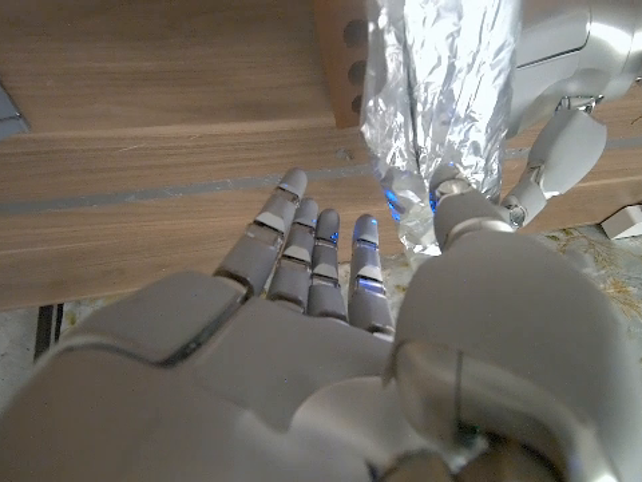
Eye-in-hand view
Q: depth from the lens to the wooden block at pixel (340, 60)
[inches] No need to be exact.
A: 9
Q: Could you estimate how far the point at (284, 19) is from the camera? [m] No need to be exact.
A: 0.25
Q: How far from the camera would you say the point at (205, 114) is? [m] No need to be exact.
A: 0.31
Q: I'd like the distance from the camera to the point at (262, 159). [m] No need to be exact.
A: 0.36
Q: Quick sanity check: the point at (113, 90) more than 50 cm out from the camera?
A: no
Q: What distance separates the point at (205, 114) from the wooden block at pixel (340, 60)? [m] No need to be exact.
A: 0.15
